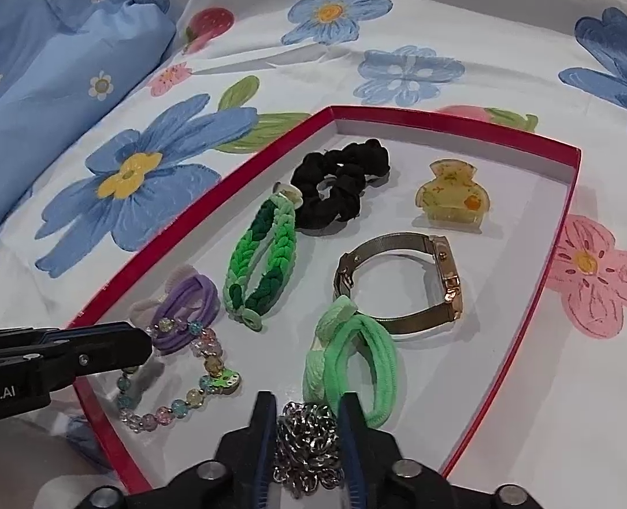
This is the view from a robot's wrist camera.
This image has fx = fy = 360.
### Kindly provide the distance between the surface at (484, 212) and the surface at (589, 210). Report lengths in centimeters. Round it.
8

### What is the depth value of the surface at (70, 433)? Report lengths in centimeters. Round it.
15

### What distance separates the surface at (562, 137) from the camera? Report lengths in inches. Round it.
8

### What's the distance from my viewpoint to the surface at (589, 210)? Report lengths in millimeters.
173

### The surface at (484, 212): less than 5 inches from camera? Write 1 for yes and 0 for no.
0

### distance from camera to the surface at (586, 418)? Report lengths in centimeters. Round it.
10

